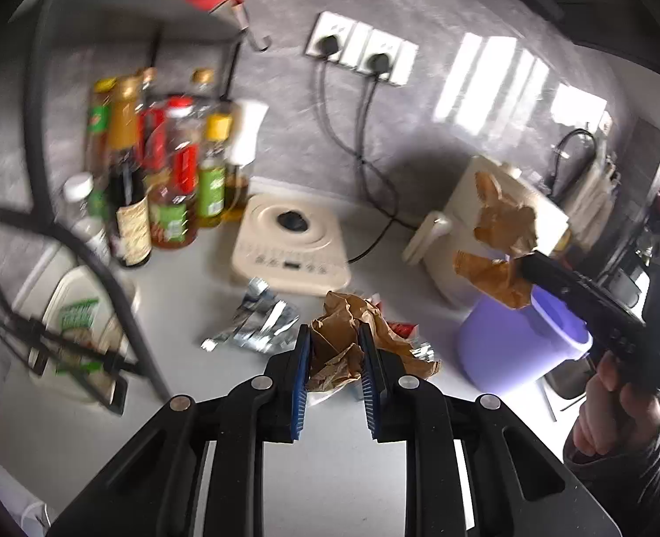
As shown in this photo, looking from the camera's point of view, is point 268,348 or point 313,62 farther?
point 313,62

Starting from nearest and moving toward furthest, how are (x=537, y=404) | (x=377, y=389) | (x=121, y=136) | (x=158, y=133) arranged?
(x=377, y=389) < (x=121, y=136) < (x=158, y=133) < (x=537, y=404)

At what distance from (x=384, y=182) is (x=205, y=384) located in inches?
18.78

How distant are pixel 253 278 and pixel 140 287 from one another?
16.1 centimetres

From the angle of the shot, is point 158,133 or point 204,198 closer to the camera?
point 158,133

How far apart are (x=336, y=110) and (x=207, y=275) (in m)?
0.35

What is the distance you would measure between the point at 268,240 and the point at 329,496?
0.35 metres

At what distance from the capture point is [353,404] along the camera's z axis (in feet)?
0.91

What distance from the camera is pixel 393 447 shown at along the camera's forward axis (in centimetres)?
24.5

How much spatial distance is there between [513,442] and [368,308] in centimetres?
10.2

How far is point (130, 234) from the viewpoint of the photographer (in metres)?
0.27

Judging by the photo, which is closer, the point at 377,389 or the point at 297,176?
the point at 377,389

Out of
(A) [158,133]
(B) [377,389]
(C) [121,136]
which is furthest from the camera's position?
(A) [158,133]

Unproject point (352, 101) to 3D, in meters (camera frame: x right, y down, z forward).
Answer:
(0.039, -0.293, 0.409)

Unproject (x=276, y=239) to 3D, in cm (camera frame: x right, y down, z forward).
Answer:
(-8.3, -4.5, 41.2)

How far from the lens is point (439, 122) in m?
0.44

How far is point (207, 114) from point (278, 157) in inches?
6.96

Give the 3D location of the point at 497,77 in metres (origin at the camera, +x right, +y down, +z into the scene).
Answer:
(0.340, -0.386, 0.364)

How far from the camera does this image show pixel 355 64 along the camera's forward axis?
355mm

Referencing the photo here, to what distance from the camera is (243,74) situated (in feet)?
1.15

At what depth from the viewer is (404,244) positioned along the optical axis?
57.8 cm

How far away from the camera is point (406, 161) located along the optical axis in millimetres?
496

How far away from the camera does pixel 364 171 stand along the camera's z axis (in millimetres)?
506
